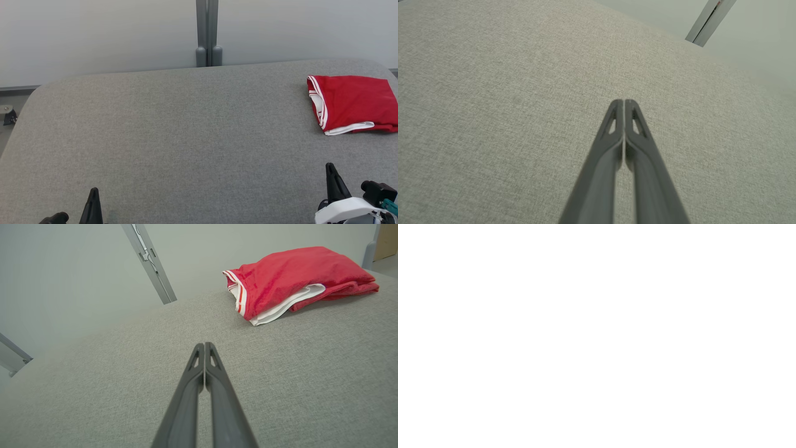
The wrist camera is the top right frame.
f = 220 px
> From where this photo was taken, how far away is the point at (x=640, y=50)?
Seen from the camera, the point at (x=640, y=50) lies at a depth of 323 millimeters.
> what depth is the point at (x=701, y=114) at
The distance between the lens and the point at (x=701, y=114) is 260 millimeters.
> how far away is the point at (x=471, y=128) from the camera in this shot
The point at (x=471, y=128) has a depth from the camera of 177 millimeters.
> Find the distance between the point at (x=411, y=118) and the camera.
From where the picture was taken, the point at (x=411, y=118) is about 170 millimeters away.
